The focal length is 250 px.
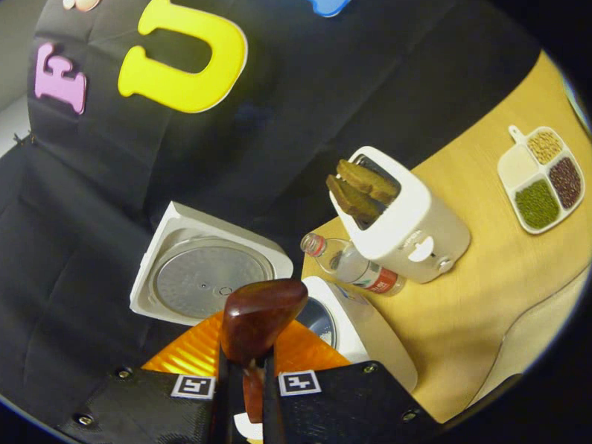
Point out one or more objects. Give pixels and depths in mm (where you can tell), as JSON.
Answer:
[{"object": "dark wooden spoon", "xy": [263, 316], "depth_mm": 77}, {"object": "white toaster", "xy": [412, 225], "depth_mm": 248}, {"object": "table", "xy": [479, 308]}, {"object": "small plastic bottle", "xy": [349, 267], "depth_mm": 307}, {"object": "raised lid", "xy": [204, 278], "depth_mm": 317}]

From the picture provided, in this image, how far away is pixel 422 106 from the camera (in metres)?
0.393

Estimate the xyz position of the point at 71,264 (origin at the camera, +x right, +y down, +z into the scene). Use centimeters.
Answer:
(-78.7, 19.7, 56.1)

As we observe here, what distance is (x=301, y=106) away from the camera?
43.2 cm

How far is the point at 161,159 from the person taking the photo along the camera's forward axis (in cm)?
55.0

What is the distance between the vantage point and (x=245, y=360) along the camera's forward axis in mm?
89

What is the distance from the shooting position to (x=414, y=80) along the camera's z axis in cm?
35.0

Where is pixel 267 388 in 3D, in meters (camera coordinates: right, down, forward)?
(-0.006, 0.070, 0.068)

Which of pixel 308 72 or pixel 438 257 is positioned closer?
pixel 438 257

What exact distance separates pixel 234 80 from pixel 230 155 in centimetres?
21.0

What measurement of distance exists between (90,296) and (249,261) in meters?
0.726

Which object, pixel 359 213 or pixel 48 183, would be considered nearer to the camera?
pixel 359 213

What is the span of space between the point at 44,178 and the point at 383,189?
1.210m

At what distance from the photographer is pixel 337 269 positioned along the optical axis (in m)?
0.308

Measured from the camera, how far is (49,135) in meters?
0.470

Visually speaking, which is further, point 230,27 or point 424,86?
point 424,86

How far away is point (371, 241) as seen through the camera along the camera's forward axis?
28.9 cm

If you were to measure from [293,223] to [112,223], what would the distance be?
26.33 inches
